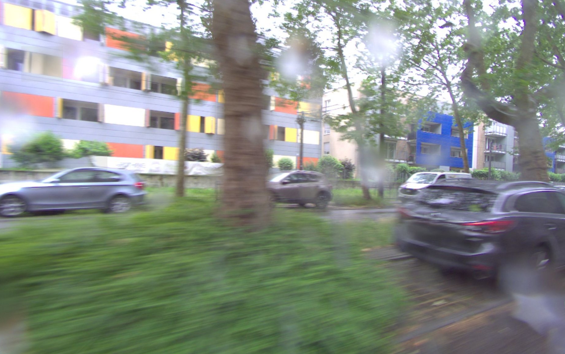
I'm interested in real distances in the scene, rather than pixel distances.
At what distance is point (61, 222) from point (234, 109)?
326 inches

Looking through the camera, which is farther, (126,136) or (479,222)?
(126,136)

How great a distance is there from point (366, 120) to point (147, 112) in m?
17.3

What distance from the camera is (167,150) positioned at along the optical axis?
83.3ft

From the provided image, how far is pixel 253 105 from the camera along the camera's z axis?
3.90m

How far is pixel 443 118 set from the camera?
4173 cm

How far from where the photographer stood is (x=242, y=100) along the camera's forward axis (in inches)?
150

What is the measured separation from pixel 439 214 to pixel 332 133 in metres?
36.4

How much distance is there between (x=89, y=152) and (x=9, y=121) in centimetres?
705

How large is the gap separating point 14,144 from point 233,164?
69.0 feet

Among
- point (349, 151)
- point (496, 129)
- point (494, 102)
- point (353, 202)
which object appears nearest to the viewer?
point (494, 102)

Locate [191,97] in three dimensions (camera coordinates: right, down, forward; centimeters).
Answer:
(-178, -149, 598)

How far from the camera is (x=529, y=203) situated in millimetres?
3995

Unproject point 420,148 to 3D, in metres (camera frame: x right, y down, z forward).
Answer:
(19.25, -3.86, 42.15)

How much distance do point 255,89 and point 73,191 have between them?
26.7ft

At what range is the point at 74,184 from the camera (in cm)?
920

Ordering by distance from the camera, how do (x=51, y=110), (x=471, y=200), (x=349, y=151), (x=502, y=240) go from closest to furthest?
(x=502, y=240)
(x=471, y=200)
(x=51, y=110)
(x=349, y=151)

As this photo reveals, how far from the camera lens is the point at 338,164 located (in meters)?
29.9

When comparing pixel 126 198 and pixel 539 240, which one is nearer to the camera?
pixel 539 240

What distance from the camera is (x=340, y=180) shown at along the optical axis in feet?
94.1

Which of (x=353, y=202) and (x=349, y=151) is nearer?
(x=353, y=202)

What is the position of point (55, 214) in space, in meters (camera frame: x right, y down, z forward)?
(-6.58, 1.05, 8.88)

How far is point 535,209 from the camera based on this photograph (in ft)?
13.3
